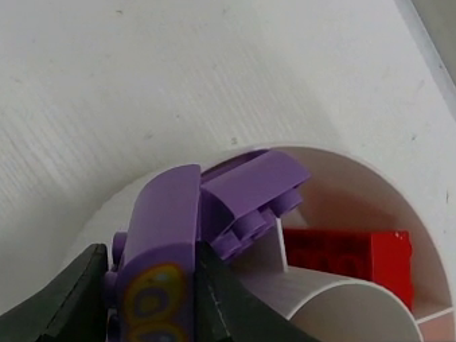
Q1. Sweeping your eyes across the image from right to left, which do you reach first, the purple lego at column 252, row 189 or the red lego at column 377, row 257?
A1. The red lego.

Q2. If something were placed exactly halfway between the purple lego at column 252, row 189 and the red lego at column 377, row 257, would it appear to the left of the purple lego at column 252, row 189?
A2. No.

Q3. If objects were handed over in order from the top of the image to the bottom, which of the purple lego at column 252, row 189 or the red lego at column 377, row 257 would be handed over last?
A3. The red lego.

Q4. If the photo is revealed on screen with an upward wipe, which of the red lego at column 377, row 257 or the purple lego at column 252, row 189 shows up first?
A4. The red lego.

